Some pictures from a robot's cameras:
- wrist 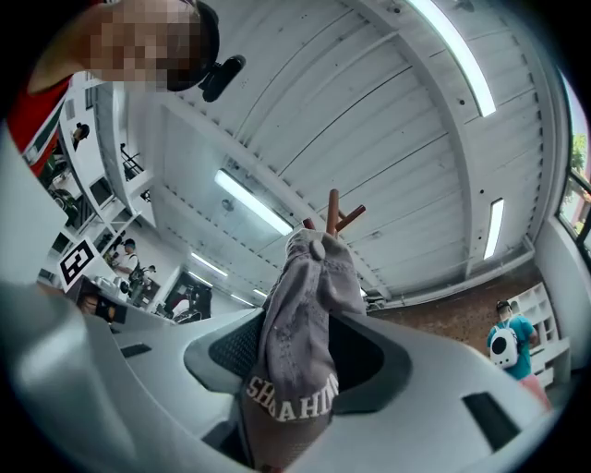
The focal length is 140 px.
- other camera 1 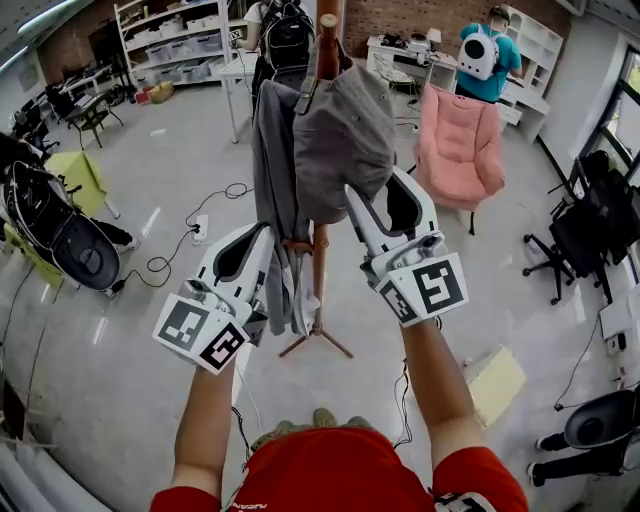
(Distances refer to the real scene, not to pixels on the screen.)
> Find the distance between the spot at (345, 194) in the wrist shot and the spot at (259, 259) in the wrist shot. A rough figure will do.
~255 centimeters.
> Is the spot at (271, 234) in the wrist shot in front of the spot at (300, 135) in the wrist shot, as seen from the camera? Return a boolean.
False
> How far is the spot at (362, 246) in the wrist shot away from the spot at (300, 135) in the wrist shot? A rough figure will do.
~186 centimeters.
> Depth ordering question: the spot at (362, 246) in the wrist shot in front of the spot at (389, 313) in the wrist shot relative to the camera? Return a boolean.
True
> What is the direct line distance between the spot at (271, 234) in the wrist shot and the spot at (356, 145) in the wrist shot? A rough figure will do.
~196 centimeters.
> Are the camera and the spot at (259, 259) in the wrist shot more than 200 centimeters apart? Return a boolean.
True
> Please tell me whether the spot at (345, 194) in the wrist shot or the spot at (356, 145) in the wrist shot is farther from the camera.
The spot at (345, 194) in the wrist shot.
